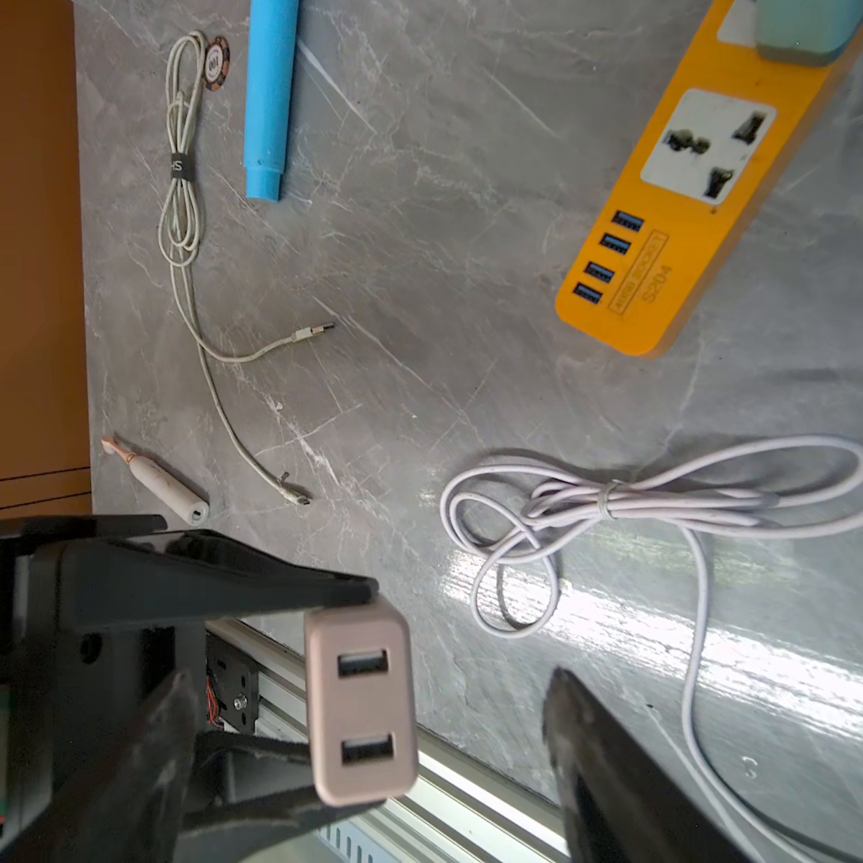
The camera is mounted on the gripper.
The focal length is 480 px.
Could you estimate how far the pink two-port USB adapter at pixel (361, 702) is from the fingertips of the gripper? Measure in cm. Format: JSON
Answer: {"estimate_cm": 2.7}
